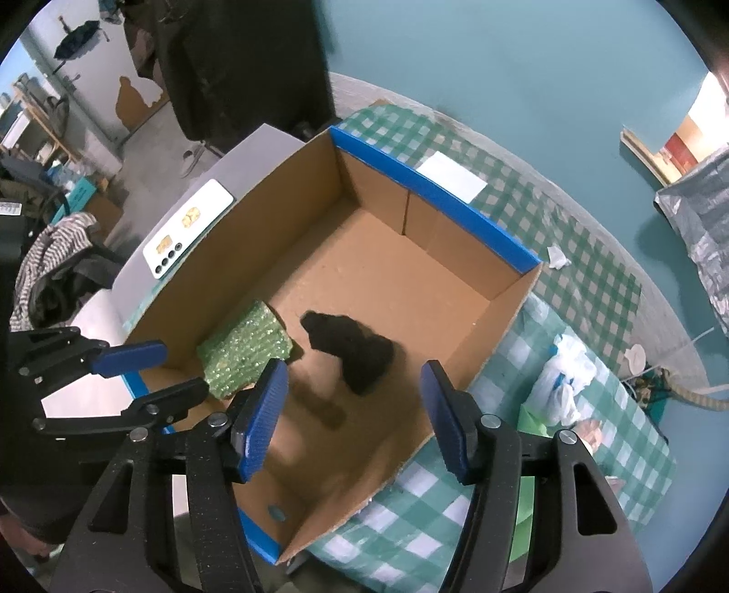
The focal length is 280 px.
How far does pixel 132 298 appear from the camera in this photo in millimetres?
324

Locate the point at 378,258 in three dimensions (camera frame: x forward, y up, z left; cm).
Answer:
(30.9, 4.1, -2.8)

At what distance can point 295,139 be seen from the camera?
0.380m

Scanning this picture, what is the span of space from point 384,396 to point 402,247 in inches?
6.36

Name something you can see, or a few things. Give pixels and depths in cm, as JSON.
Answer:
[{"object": "checked tabletop", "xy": [592, 292], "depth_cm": 59.3}, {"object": "white plastic bag", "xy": [563, 379], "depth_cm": 22.0}]

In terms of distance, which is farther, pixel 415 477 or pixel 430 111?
pixel 430 111

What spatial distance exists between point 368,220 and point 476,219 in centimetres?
15.2

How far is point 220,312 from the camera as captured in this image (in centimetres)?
29.0

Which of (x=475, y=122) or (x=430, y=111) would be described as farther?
(x=430, y=111)

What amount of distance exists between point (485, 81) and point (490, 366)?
2.443 ft

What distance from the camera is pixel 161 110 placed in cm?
174.4

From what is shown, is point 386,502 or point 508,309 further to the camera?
point 386,502

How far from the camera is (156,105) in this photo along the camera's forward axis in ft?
5.702

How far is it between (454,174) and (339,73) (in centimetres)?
64.3

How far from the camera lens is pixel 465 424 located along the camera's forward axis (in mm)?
75

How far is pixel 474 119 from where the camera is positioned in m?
0.684

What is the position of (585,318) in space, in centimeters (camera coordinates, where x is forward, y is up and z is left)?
(57.7, -6.5, -64.0)

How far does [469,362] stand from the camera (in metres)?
0.191
